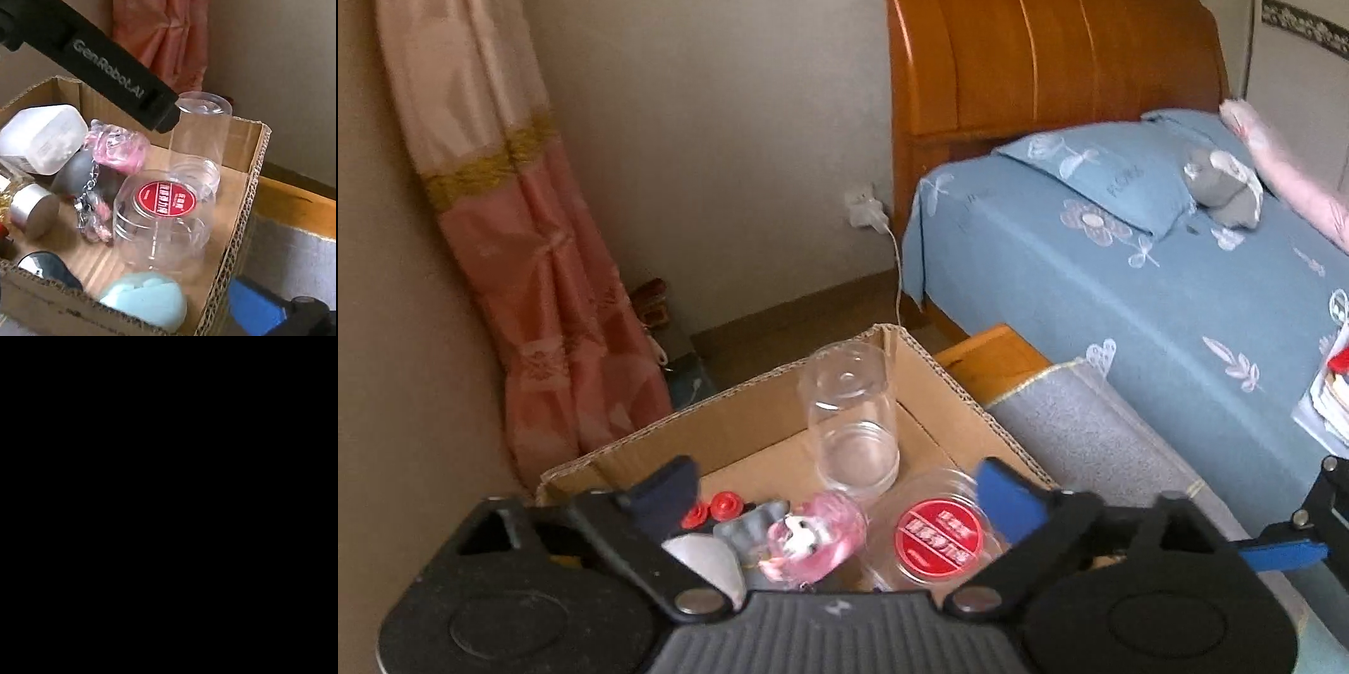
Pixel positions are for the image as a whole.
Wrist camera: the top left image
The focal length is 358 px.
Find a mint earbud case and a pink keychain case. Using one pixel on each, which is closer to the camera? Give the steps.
Mint earbud case: at (145, 299), depth ≈ 21.1 cm
Pink keychain case: at (116, 148), depth ≈ 28.7 cm
Comparison: 21.1 < 28.7
Answer: mint earbud case
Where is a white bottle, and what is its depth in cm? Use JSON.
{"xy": [42, 138], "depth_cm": 28.7}
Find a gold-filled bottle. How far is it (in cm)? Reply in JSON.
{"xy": [13, 195], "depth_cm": 27.3}
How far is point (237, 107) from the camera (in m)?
1.135
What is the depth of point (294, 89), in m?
0.993
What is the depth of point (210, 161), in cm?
32.3
